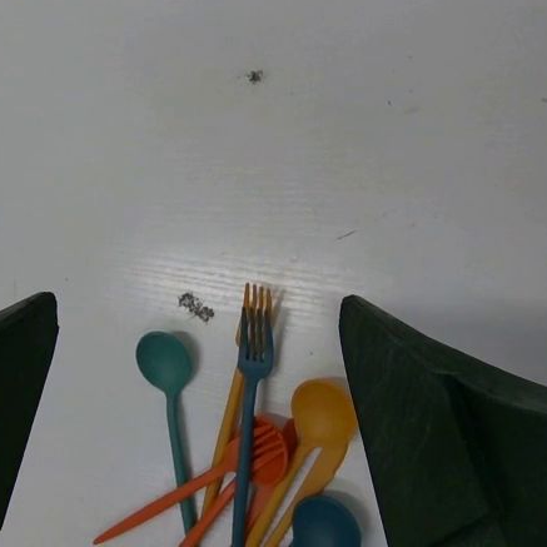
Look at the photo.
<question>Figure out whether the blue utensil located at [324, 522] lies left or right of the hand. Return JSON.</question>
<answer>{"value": "right"}</answer>
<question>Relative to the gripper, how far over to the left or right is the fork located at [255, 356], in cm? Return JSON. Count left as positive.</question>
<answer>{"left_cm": -3}</answer>
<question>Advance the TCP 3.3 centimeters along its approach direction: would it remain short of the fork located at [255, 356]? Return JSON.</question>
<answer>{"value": true}</answer>
